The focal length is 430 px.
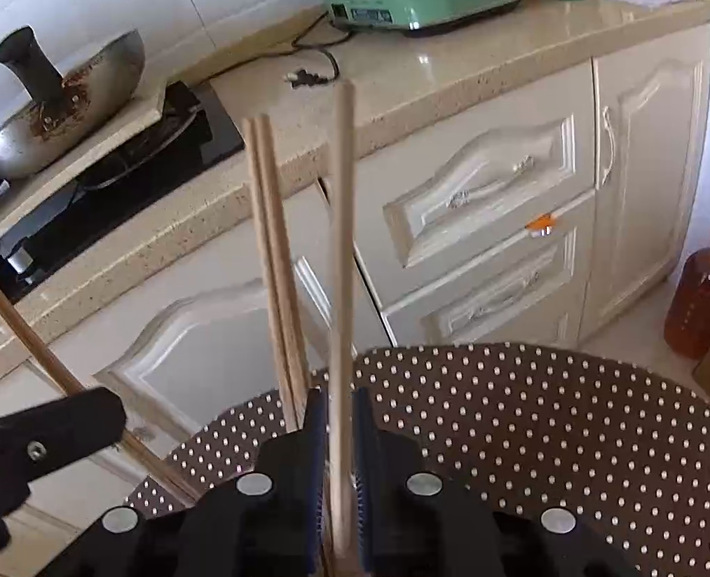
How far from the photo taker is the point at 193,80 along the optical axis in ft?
2.54

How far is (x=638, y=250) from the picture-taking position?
0.79 meters

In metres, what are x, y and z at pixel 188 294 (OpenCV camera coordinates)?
(-0.177, 0.006, 0.439)

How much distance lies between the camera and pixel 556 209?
23.20 inches

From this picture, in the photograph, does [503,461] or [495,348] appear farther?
[495,348]

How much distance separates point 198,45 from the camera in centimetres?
74.9

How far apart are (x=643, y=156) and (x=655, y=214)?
198 millimetres

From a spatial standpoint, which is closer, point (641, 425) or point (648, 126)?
point (641, 425)

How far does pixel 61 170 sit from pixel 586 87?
67.4cm

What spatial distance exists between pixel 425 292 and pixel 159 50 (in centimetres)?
70.9

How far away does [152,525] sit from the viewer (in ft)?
0.22

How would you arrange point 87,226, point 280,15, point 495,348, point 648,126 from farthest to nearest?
point 280,15, point 648,126, point 87,226, point 495,348

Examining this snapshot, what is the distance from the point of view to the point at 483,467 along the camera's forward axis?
0.24 m

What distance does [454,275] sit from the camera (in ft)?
1.92

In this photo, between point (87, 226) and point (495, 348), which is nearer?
point (495, 348)

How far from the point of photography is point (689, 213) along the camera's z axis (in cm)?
79.8

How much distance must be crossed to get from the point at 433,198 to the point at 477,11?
0.960ft

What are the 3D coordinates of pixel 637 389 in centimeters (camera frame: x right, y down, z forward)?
(18.4, 6.5, 23.2)

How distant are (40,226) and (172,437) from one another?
14.32 inches

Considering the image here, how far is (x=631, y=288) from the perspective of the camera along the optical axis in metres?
0.89

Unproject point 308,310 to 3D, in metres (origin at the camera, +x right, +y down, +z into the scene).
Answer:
(-0.057, 0.027, 0.523)

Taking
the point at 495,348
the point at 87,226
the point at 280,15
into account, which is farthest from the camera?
the point at 280,15

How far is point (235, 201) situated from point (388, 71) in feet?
0.81
